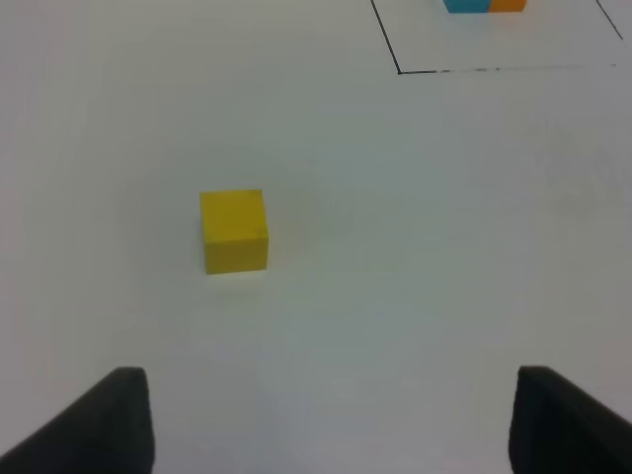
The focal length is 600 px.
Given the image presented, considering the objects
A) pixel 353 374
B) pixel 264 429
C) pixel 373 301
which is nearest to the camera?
pixel 264 429

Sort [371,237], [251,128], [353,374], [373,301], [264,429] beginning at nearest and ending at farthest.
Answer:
[264,429] < [353,374] < [373,301] < [371,237] < [251,128]

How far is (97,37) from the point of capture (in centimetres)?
50.9

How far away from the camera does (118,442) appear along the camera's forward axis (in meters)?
0.103

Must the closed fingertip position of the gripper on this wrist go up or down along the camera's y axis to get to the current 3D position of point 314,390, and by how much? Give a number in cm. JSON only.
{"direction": "down", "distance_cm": 5.8}

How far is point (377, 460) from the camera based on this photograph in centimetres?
33.2

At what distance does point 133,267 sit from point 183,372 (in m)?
0.081

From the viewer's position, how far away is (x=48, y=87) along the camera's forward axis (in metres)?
0.469

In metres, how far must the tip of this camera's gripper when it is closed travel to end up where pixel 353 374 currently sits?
0.242

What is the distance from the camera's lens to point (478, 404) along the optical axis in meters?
0.358

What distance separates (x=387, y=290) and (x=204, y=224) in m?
0.127

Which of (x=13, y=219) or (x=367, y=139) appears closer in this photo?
(x=13, y=219)

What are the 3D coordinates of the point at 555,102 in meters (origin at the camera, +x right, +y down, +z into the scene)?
(0.205, -0.121, 0.529)

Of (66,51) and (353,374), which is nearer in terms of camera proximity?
(353,374)

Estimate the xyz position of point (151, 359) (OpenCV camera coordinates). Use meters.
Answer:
(-0.099, 0.069, 0.351)

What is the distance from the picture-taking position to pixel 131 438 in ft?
0.359

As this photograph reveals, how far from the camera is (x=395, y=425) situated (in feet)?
1.132

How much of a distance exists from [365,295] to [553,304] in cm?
12.8

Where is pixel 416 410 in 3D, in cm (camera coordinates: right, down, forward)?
(5.5, 9.9, 35.2)

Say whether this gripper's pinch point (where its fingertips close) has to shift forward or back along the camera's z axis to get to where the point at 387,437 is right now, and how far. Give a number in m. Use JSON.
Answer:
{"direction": "forward", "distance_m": 0.216}

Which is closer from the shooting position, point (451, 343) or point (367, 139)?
point (451, 343)

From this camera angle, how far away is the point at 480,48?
0.560m

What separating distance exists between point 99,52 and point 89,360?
0.276m

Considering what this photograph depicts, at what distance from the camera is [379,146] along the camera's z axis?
0.473 metres

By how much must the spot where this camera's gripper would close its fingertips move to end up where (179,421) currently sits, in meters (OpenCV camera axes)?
(-0.082, 0.069, 0.208)

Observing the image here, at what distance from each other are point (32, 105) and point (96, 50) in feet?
0.252

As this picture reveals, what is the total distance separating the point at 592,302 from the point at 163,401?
0.939ft
